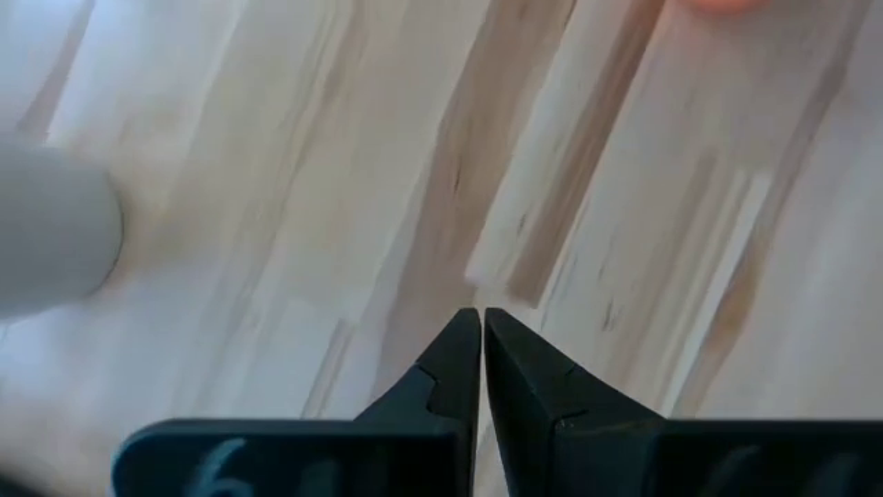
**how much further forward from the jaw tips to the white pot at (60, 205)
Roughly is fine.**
roughly 12 centimetres

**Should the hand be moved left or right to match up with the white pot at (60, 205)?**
left

